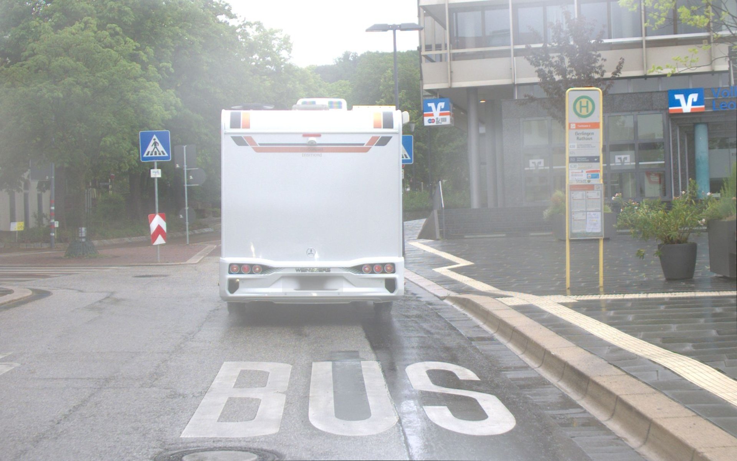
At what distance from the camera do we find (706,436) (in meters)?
7.74

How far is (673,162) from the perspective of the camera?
45.9 metres

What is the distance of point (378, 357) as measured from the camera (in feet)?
42.2

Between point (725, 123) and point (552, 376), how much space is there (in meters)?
36.4

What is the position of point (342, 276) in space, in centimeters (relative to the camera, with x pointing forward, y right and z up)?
(1560, -28, -60)

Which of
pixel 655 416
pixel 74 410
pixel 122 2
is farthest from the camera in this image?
pixel 122 2

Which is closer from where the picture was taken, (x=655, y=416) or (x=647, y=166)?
(x=655, y=416)

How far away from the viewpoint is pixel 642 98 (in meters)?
46.1

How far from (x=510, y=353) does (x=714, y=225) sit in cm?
766

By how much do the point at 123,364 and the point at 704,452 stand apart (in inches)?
263

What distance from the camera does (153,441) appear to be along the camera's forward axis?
849 cm

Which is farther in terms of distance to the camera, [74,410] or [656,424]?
[74,410]

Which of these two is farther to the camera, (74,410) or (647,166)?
(647,166)

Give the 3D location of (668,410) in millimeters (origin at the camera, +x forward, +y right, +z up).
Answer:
(8619, 1985, -1199)

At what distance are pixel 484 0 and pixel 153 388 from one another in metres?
42.2

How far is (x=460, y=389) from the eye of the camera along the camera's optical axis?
36.2ft

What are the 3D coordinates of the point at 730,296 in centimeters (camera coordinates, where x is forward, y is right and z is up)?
(1658, 459, -89)

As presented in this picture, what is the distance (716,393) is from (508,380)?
102 inches

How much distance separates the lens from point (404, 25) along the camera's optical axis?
34.2 m

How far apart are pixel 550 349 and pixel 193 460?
5.30 meters

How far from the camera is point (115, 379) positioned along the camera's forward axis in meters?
11.5

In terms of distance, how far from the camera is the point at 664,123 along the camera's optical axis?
4596cm

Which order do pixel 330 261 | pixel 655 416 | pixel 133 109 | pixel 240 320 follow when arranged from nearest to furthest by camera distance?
1. pixel 655 416
2. pixel 330 261
3. pixel 240 320
4. pixel 133 109
